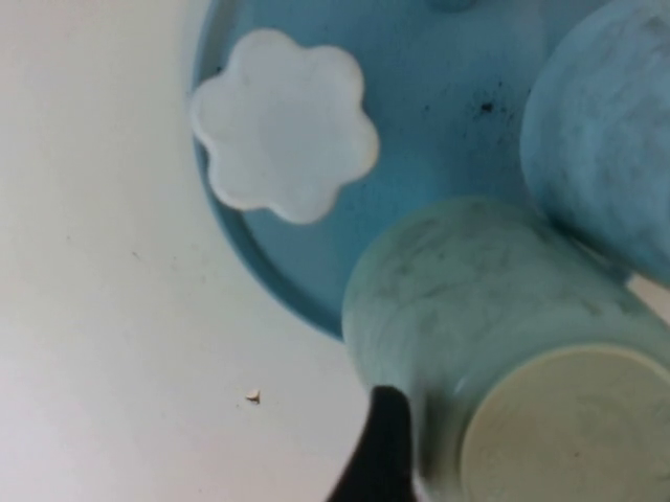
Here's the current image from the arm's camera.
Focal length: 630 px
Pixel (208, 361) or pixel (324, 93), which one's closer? Pixel (324, 93)
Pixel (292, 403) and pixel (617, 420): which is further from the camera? Pixel (292, 403)
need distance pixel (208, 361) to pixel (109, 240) 65 millimetres
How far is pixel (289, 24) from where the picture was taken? 244 millimetres
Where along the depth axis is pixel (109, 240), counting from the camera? 261 millimetres
